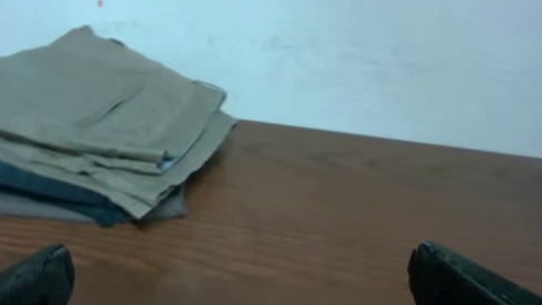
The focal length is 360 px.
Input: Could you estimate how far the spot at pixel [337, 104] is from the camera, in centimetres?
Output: 63 cm
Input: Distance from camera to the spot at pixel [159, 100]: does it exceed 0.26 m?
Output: yep
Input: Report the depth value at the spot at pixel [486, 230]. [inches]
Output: 19 in
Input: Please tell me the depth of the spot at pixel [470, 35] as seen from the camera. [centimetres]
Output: 59 cm
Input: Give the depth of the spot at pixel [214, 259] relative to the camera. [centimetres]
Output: 35 cm
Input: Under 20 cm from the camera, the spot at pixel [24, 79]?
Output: nope
